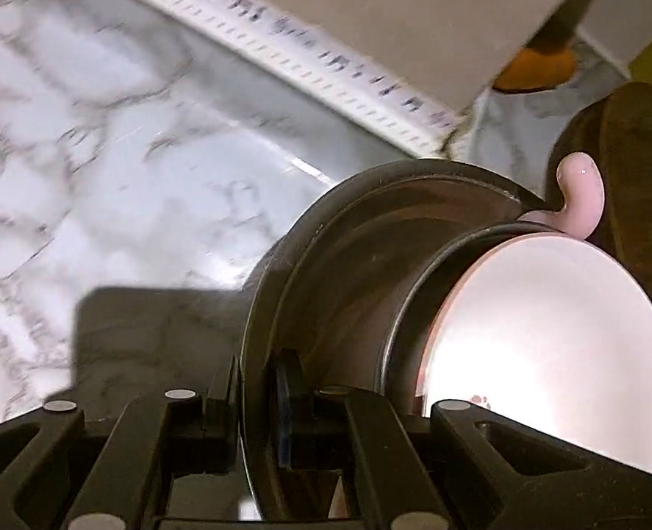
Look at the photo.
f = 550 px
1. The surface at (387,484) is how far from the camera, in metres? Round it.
~0.07 metres.
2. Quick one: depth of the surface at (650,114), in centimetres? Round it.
~40 centimetres.
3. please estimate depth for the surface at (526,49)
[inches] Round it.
~15 inches.
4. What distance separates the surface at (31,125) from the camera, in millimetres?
~255 millimetres.
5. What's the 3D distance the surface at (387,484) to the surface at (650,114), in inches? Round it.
~18 inches.
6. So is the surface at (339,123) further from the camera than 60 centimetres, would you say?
No.
